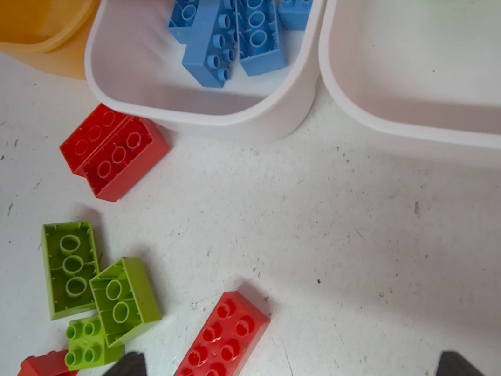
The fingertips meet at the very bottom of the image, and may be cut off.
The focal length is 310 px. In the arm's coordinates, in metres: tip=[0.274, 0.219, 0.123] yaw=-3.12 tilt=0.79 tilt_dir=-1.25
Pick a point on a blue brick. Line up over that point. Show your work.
Blue brick: pixel (207, 60)
Spot straight below the gripper: (336, 325)
Error right in the image ~ -0.081 m
Error up in the image ~ 0.172 m
Image right, in the arm's axes = (cos(yaw), sin(yaw)) = (cos(-3.12), sin(-3.12)) = (-1.000, -0.022)
Image up, in the arm's axes = (-sin(yaw), cos(yaw)) = (0.022, -1.000)
Move = error right * image right + error up * image up = -0.081 * (-1.000, -0.022) + 0.172 * (0.022, -1.000) = (0.085, -0.170) m
New position = tip + move = (0.274, 0.219) + (0.085, -0.170) = (0.359, 0.049) m
Length of the move = sqrt(0.085**2 + (-0.170)**2) = 0.190 m
Lined up before the move (within 0.02 m)? 0.190 >= 0.02, so no
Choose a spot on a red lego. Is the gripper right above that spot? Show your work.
Red lego: pixel (210, 367)
Spot straight below the gripper: (336, 325)
Error right in the image ~ -0.077 m
Error up in the image ~ -0.022 m
Image right, in the arm's axes = (cos(yaw), sin(yaw)) = (cos(-3.12), sin(-3.12)) = (-1.000, -0.022)
Image up, in the arm's axes = (-sin(yaw), cos(yaw)) = (0.022, -1.000)
Move = error right * image right + error up * image up = -0.077 * (-1.000, -0.022) + (-0.022) * (0.022, -1.000) = (0.077, 0.024) m
New position = tip + move = (0.274, 0.219) + (0.077, 0.024) = (0.351, 0.243) m
Length of the move = sqrt(0.077**2 + 0.024**2) = 0.081 m
Lined up (within 0.02 m)? 0.081 >= 0.02, so no
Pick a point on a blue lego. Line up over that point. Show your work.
Blue lego: pixel (294, 10)
Spot straight below the gripper: (336, 325)
Error right in the image ~ -0.017 m
Error up in the image ~ 0.204 m
Image right, in the arm's axes = (cos(yaw), sin(yaw)) = (cos(-3.12), sin(-3.12)) = (-1.000, -0.022)
Image up, in the arm's axes = (-sin(yaw), cos(yaw)) = (0.022, -1.000)
Move = error right * image right + error up * image up = -0.017 * (-1.000, -0.022) + 0.204 * (0.022, -1.000) = (0.021, -0.204) m
New position = tip + move = (0.274, 0.219) + (0.021, -0.204) = (0.295, 0.015) m
Length of the move = sqrt(0.021**2 + (-0.204)**2) = 0.205 m
Lined up before the move (within 0.02 m)? 0.205 >= 0.02, so no
